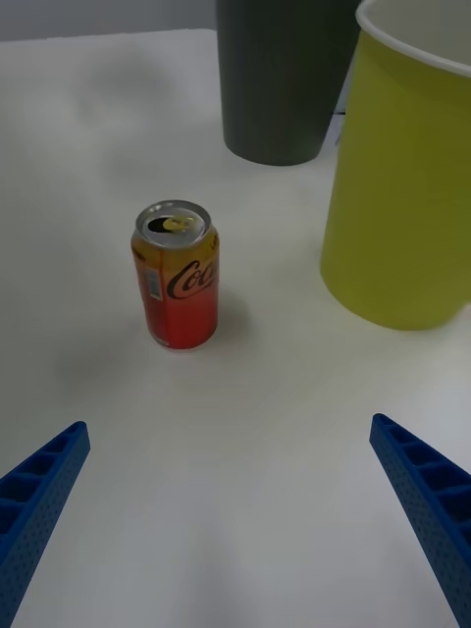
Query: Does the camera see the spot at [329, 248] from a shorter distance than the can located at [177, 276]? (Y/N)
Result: N.
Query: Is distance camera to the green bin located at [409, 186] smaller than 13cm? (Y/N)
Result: N.
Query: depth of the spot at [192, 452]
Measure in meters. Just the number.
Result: 0.294
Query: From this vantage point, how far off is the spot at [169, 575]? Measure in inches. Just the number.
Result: 9.5
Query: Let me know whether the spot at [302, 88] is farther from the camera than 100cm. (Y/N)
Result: N.
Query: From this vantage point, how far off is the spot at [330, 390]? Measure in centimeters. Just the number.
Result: 33.5
